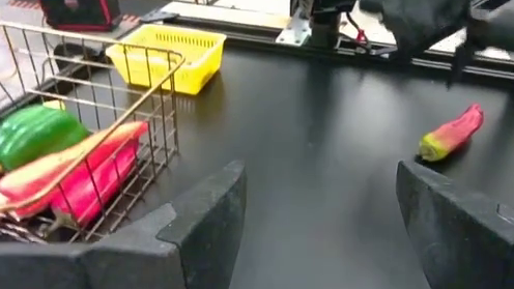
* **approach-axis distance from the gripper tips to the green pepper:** 21.8cm
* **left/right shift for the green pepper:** 27.0cm to the left
